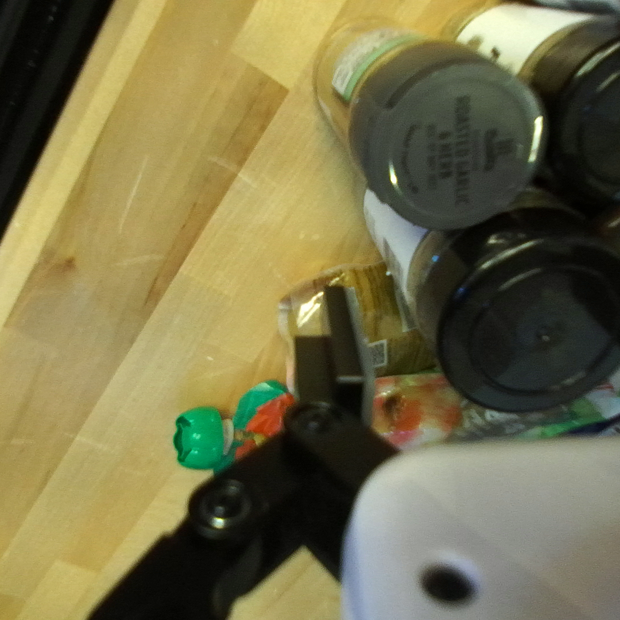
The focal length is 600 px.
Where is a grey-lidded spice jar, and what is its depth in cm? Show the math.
Pixel: (434, 115)
Edges: (379, 195), (466, 47)
Size in the image = √((466 - 379)² + (195 - 47)²) = 172 px
Physical size ≈ 3.9 cm
Distance from the camera = focal length × physical size / size in the image = 600 × 3.9 / 172 = 13.6 cm
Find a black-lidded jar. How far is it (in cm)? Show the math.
Pixel: (522, 291)
Edges: (417, 326), (587, 229)
Size in the image = √((587 - 417)² + (326 - 229)²) = 196 px
Physical size ≈ 4.8 cm
Distance from the camera = focal length × physical size / size in the image = 600 × 4.8 / 196 = 14.7 cm
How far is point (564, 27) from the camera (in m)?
0.16
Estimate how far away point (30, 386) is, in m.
0.30
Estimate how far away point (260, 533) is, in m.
0.10
